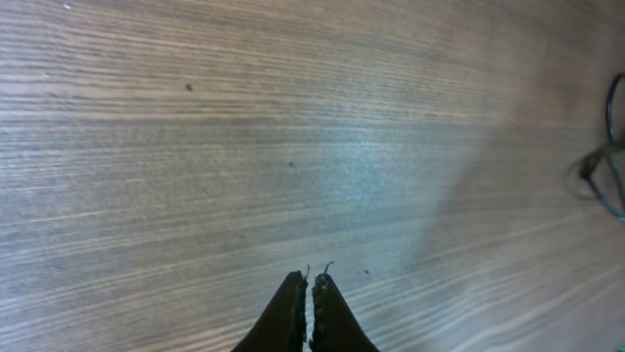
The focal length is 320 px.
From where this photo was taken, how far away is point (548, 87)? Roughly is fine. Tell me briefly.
Around 36 cm.
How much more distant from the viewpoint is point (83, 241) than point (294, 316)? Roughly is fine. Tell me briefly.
Around 8 cm deeper.
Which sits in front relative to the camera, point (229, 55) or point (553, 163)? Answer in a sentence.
Point (229, 55) is nearer the lens.
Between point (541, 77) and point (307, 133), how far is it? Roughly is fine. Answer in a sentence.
The distance is about 31 cm.
